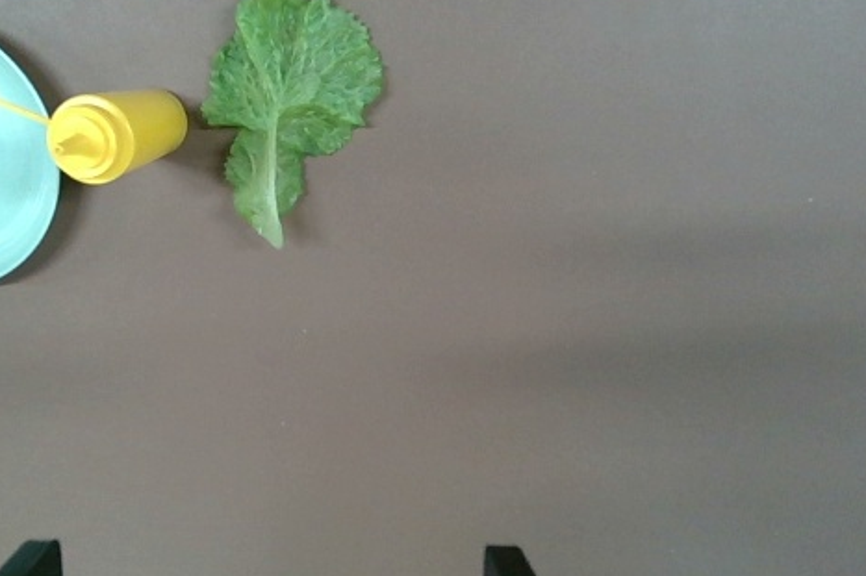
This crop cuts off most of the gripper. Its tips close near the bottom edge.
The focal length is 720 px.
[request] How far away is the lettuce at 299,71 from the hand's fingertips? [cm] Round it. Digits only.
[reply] 39
